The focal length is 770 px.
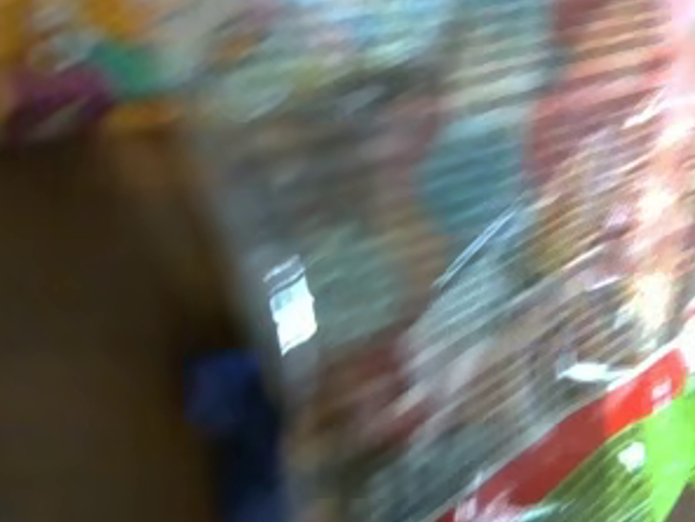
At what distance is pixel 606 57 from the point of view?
10.2 cm

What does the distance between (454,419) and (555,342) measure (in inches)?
0.81

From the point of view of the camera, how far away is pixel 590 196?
0.349 feet

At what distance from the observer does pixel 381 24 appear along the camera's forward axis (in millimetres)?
84

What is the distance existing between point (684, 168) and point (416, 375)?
5.7cm

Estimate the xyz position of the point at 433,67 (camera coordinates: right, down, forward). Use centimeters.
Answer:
(1.0, -2.2, 8.8)

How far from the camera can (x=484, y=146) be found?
9.4 cm

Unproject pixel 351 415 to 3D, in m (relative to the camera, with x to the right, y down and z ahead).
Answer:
(0.000, 0.018, 0.088)

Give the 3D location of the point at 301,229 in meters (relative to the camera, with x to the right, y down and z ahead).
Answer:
(-0.005, -0.003, 0.082)

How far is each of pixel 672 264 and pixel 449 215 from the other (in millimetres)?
50

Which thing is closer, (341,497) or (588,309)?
(341,497)

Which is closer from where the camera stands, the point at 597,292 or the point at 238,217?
the point at 238,217

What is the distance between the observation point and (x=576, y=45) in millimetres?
99

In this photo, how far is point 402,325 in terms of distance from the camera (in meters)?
0.091

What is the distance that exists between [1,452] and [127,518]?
21 millimetres

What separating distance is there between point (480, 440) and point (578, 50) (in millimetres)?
53

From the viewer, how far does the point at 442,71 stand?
3.50 inches

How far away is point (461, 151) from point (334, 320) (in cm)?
2.6

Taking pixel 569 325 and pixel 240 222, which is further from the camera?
pixel 569 325

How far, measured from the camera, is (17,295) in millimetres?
112

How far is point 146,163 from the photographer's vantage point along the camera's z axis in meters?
0.127
